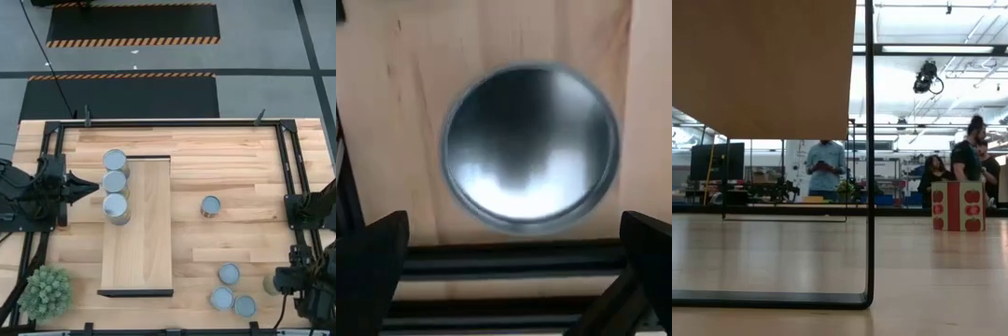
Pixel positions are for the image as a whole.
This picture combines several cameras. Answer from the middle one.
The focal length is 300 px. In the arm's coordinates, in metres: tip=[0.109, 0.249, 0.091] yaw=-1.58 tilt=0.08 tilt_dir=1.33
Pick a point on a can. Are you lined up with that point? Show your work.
Can: at (531, 147)
Going straight down, the gripper lands at: (517, 149)
Gap right in the picture ≈ 0.009 m
Gap up in the picture ≈ 0.001 m
Picture right, in the arm's axes = (cos(yaw), sin(yaw)) = (cos(-1.58), sin(-1.58)) = (-0.009, -1.000)
Picture up, in the arm's axes = (-sin(yaw), cos(yaw)) = (1.000, -0.009)
Move = gap right · picture right + gap up · picture up = 0.009 · (-0.009, -1.000) + 0.001 · (1.000, -0.009) = (0.001, -0.009) m
Goal = tip + move = (0.109, 0.249) + (0.001, -0.009) = (0.110, 0.240) m
Distance to move = √(0.001² + (-0.009)²) = 0.009 m
Lined up (within 0.02 m)? 0.009 < 0.02, so yes
